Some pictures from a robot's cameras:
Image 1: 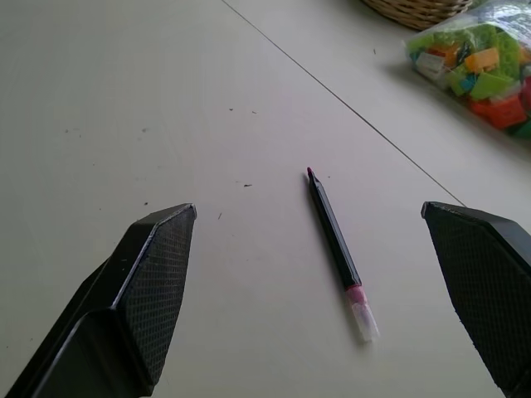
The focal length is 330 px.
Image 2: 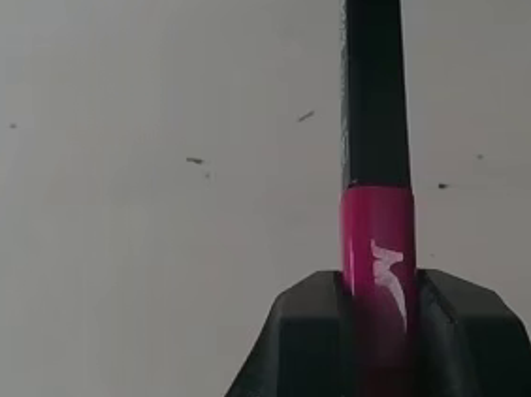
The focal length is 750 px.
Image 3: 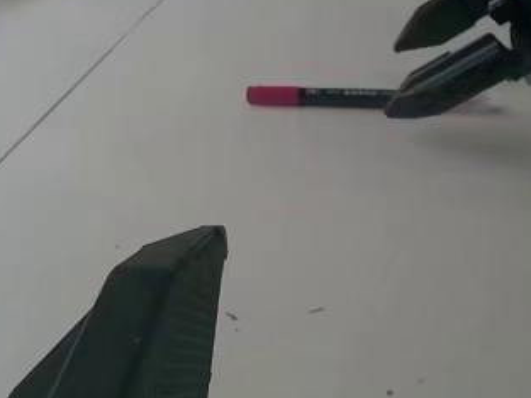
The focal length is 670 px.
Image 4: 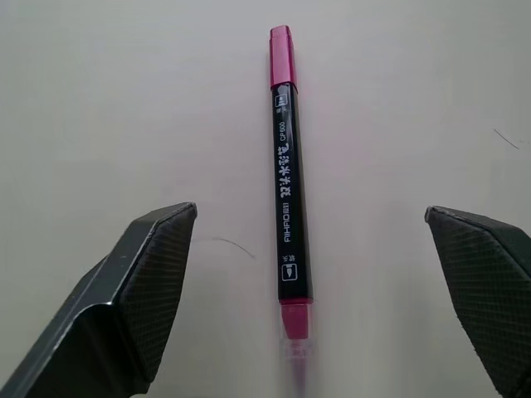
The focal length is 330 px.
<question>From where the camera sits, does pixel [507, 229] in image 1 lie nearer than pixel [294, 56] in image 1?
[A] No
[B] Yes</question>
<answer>[B]</answer>
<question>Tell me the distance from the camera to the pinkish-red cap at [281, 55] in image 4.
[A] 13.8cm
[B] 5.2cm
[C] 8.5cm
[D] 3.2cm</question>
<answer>[A]</answer>
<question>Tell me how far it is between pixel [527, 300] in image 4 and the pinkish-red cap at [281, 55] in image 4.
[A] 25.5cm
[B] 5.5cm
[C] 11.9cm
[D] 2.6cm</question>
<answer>[C]</answer>
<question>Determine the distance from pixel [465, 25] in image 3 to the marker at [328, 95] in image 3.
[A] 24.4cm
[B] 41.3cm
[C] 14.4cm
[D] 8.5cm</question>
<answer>[D]</answer>
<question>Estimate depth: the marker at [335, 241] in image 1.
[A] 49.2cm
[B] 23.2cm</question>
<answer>[B]</answer>
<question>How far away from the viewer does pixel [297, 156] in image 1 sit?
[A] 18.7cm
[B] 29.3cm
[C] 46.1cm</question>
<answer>[B]</answer>
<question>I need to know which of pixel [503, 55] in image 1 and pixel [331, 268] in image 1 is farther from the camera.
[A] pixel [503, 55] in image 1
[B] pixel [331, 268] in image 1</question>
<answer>[A]</answer>
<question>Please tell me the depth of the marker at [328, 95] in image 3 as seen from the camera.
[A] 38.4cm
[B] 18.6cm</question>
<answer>[A]</answer>
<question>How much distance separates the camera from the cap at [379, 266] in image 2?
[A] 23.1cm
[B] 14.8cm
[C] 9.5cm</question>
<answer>[C]</answer>
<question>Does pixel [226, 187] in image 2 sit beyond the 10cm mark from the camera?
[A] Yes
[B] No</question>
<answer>[A]</answer>
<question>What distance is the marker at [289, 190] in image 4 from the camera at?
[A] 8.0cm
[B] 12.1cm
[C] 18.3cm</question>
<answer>[B]</answer>
